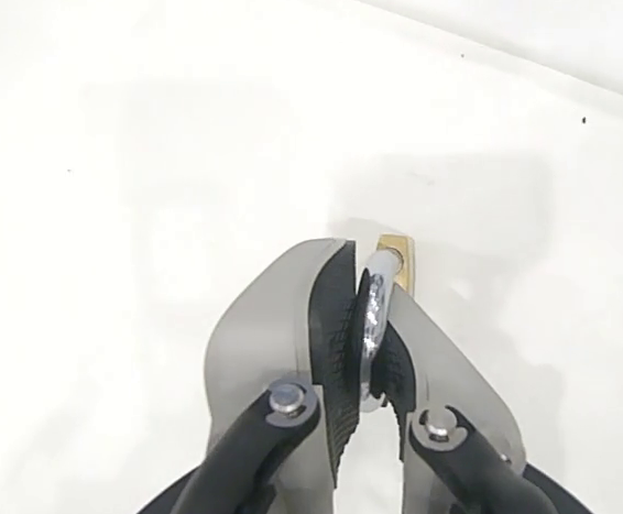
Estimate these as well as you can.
For this image, determine the depth of the point at 614,179.
Answer:
Around 15.8 cm.
Find the distance between the point at 590,454 and the camera.
Answer:
16.4 cm from the camera.
Distance from camera: which is greater, the point at 35,15 or the point at 540,150?
Answer:
The more distant is the point at 35,15.
Is the point at 450,41 set back farther from the camera than the point at 99,338? Answer yes or no.
Answer:
No
Please tell me the depth of the point at 577,122 as seen from the camera.
Answer:
Depth: 15.9 cm.
What is the distance between the point at 99,338 and the point at 450,41, measured point to point?
Answer:
My estimate is 15.5 cm.
Length of the straight line joining the point at 614,179 and the point at 590,454?
Answer:
Somewhere around 9.2 cm.
